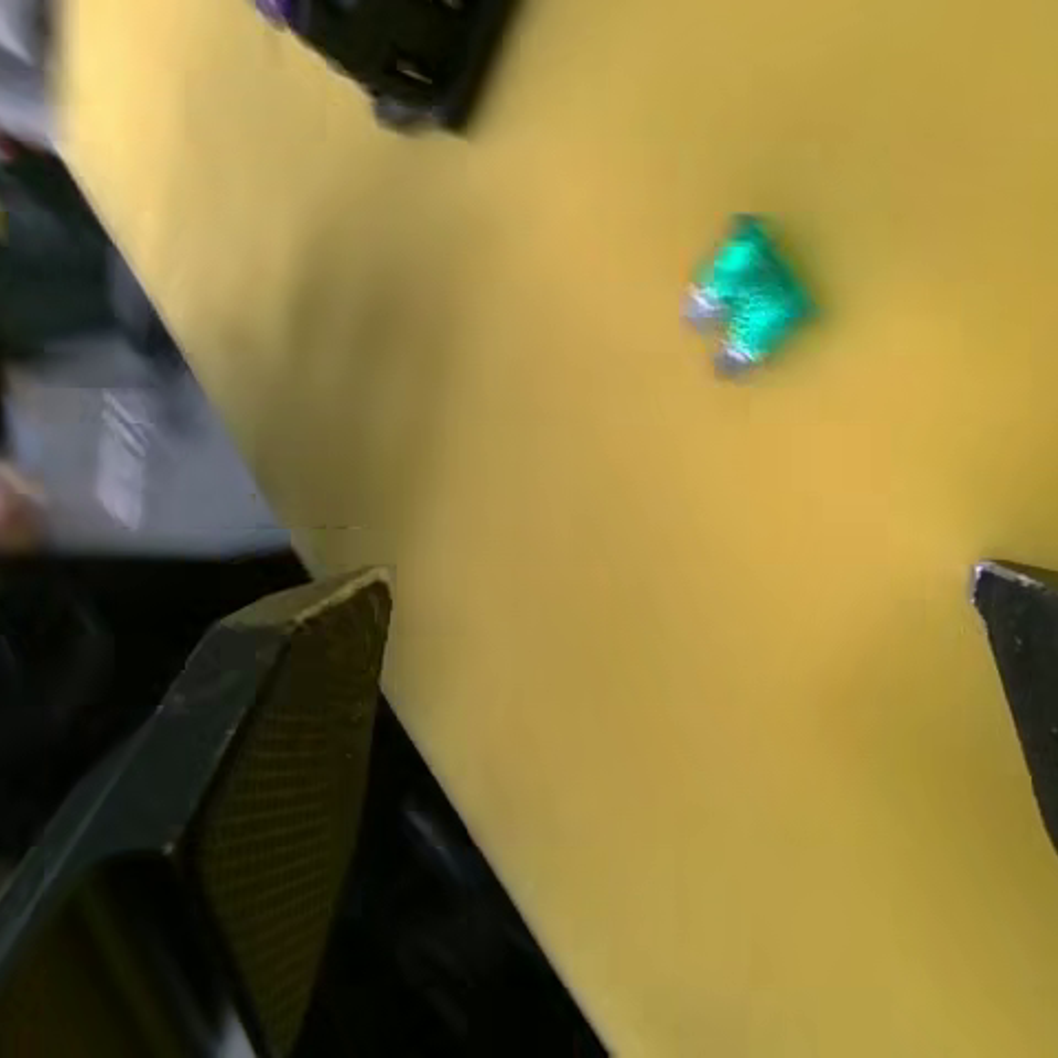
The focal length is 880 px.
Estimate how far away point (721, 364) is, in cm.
12.9
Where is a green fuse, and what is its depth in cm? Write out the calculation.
Pixel: (746, 298)
Opposite edges: (714, 252), (777, 353)
Span in pixels = √((777 - 714)² + (353 - 252)²) = 119 px
Actual span ≈ 1.6 cm
Distance = focal length · actual span / span in pixels = 880 · 1.6 / 119 = 11.8 cm
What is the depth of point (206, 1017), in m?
0.062
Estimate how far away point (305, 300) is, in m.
0.255
